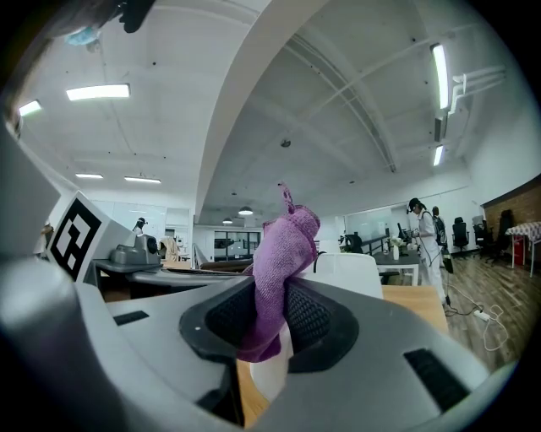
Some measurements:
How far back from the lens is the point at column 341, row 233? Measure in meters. 6.159 m or so.
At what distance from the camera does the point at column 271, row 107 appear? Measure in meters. Close to 2.106 m.
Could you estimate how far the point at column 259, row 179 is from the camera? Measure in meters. 5.110 m.
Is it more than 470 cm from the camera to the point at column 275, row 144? Nope
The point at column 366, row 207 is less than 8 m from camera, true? Yep
